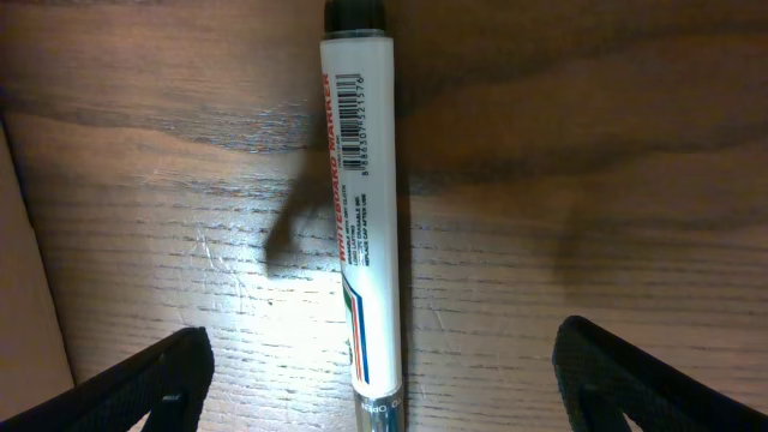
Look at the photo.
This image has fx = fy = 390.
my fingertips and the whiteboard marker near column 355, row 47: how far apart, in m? 0.071 m
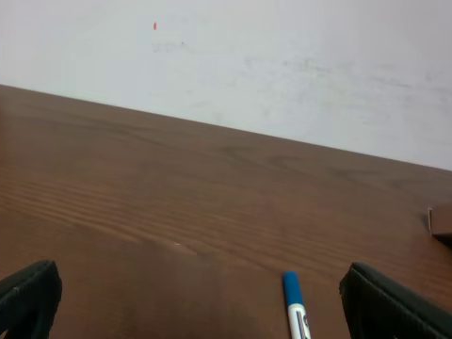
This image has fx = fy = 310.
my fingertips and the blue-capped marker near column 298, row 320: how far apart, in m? 0.205 m
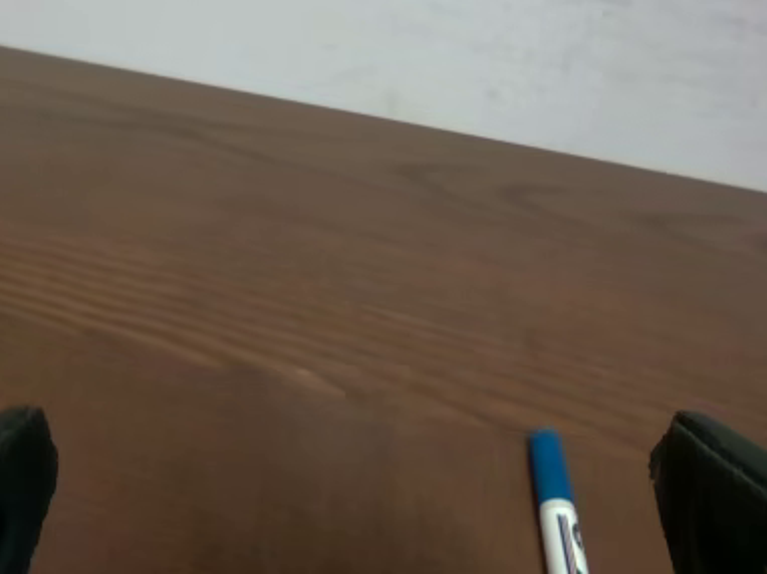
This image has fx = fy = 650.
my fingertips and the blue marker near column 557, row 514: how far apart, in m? 0.209 m
